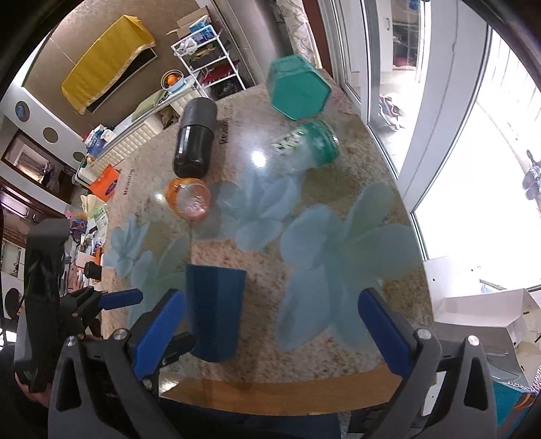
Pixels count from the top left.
Input: So how far away from us is the spot at 156,160 in this picture? Measure in cm.
Output: around 44.8cm
Input: In terms of distance from the camera, by what margin does the spot at 136,164 exceed the spot at 310,393? Measure in cm.
Output: around 28.7cm
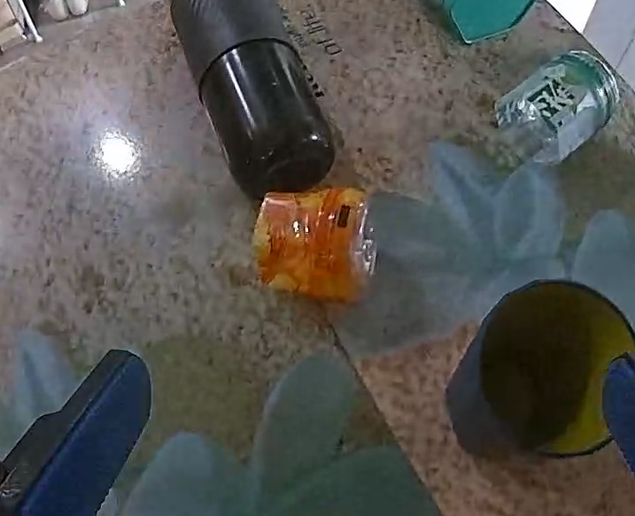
Input: So how far away from us is the spot at 352,54 in this picture? Measure in cm.
Output: around 42.0cm
Input: In terms of distance from the camera, by what margin does the spot at 491,159 exceed the spot at 449,415? Measure in cm.
Output: around 7.2cm
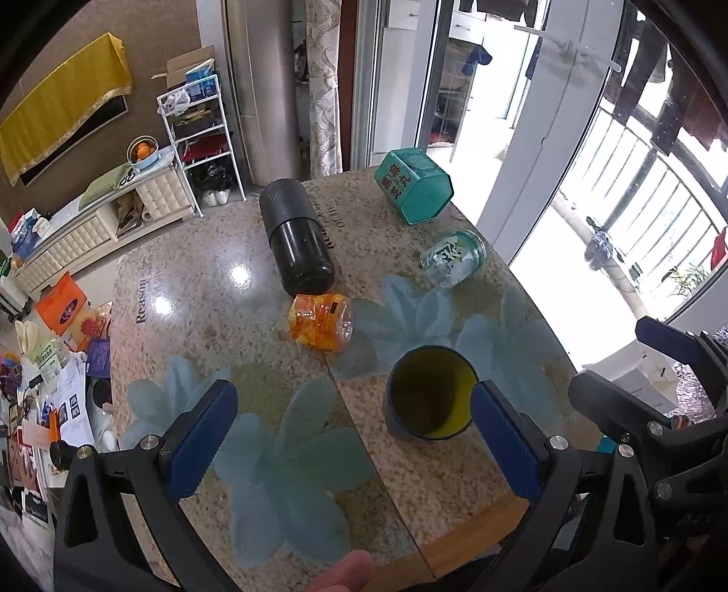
Input: So how far away from us is the spot at 347,74 in this picture? Measure in cm.
Output: around 112.6cm
Input: In terms of distance from the camera, by what margin does the spot at 443,310 exceed the spot at 514,481? Measure in cm.
Output: around 30.3cm
